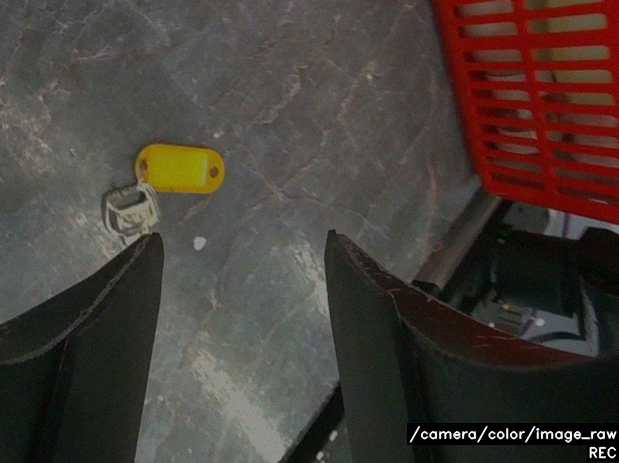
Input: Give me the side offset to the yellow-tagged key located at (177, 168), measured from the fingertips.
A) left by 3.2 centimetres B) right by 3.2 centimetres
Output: A
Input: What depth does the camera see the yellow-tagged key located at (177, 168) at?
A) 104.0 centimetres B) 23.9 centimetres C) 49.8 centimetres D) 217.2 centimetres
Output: B
